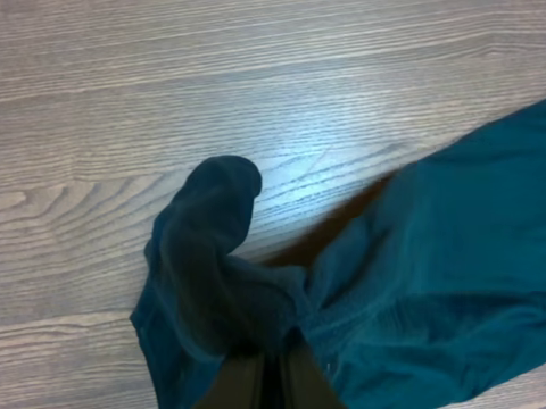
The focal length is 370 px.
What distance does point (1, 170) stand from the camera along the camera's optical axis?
0.35m

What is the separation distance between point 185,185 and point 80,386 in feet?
0.71

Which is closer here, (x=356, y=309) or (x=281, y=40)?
(x=356, y=309)

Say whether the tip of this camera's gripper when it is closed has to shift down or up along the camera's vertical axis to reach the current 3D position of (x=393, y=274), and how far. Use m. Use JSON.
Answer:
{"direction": "down", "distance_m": 0.033}

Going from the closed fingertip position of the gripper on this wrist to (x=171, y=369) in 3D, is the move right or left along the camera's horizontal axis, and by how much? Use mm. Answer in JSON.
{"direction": "left", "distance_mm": 93}

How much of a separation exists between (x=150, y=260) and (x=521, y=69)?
1.412 ft

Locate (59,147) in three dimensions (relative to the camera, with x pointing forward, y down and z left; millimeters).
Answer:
(354, -55, 205)

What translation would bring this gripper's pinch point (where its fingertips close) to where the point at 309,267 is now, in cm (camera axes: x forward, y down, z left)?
(26.4, 2.7, -3.7)

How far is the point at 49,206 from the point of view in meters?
0.35

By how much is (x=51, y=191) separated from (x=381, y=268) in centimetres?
32.4

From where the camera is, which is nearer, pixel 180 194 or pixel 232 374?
pixel 232 374

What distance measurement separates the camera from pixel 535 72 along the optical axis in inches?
15.39

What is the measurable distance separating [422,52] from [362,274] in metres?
0.24

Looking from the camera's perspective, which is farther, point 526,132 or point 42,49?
point 526,132

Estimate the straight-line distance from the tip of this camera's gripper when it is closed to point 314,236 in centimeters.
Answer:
27.6

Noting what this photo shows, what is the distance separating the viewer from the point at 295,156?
36.9 centimetres

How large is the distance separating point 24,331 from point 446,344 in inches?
15.92

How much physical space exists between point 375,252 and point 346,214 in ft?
0.15

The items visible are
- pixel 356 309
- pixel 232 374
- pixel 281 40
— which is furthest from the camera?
pixel 281 40

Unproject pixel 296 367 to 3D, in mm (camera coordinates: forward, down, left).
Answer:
(66, 29, -4)

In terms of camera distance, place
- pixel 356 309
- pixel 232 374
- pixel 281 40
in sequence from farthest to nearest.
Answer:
pixel 281 40 → pixel 356 309 → pixel 232 374

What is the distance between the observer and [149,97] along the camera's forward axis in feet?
1.19

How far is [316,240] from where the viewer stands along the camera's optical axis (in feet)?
1.21

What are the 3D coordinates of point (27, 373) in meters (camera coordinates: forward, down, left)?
(0.344, 0.159, 0.231)

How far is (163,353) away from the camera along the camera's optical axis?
0.34m

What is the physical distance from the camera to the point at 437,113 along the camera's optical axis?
1.252 feet

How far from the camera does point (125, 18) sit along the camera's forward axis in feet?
1.19
